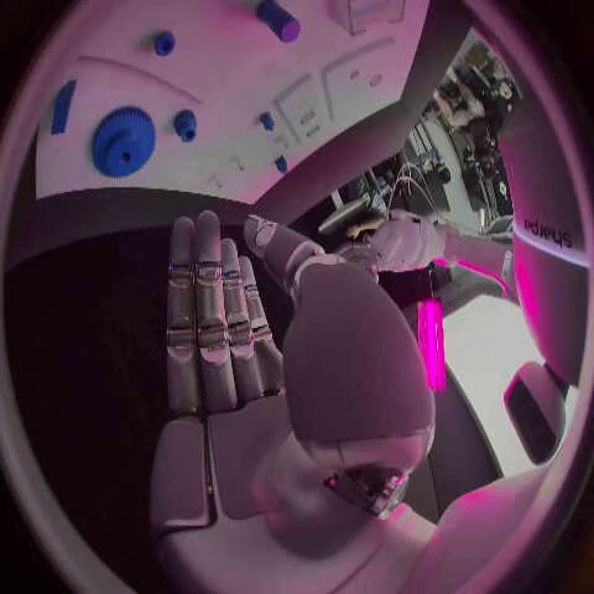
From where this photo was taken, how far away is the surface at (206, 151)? Approx. 0.169 meters
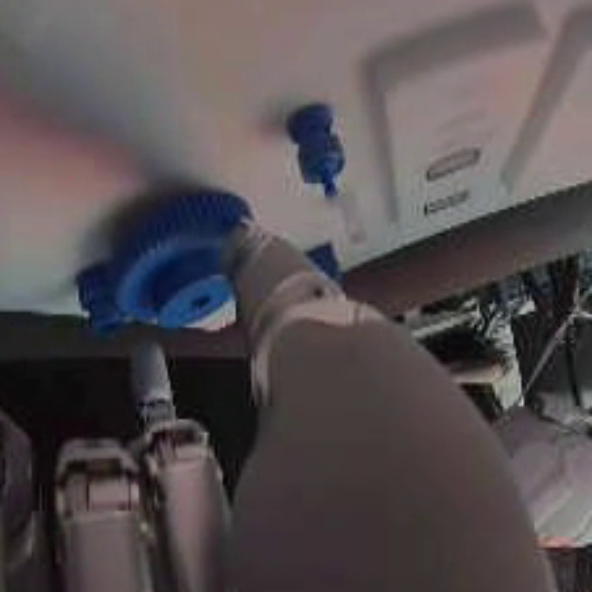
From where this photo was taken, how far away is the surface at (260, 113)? Approx. 0.103 meters
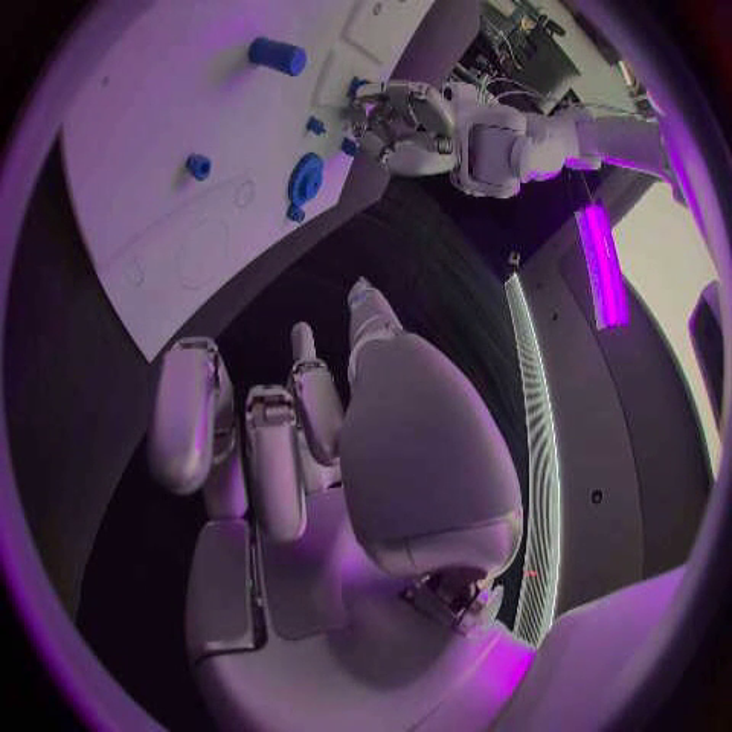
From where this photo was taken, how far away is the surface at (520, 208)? Approx. 1.554 meters
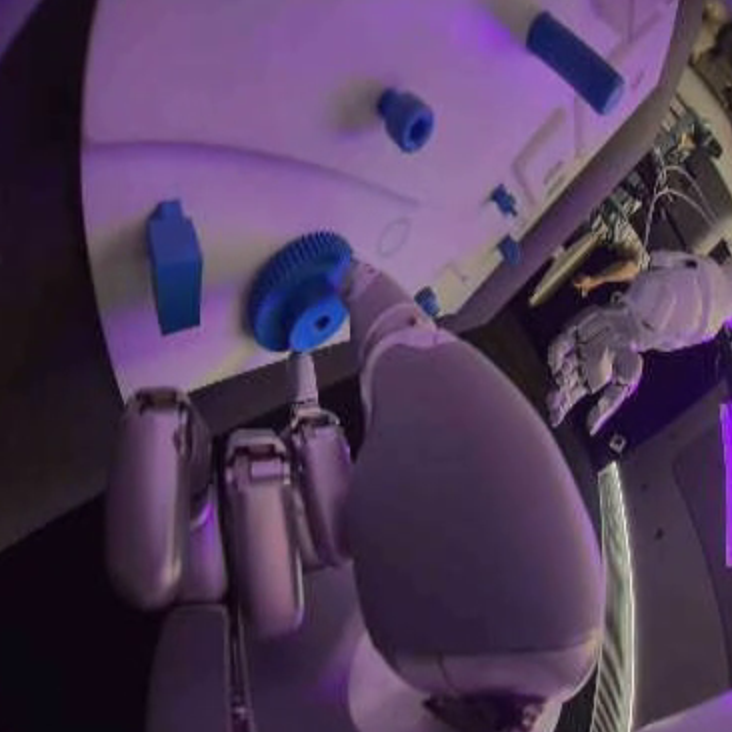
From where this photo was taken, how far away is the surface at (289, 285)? Approx. 0.113 meters
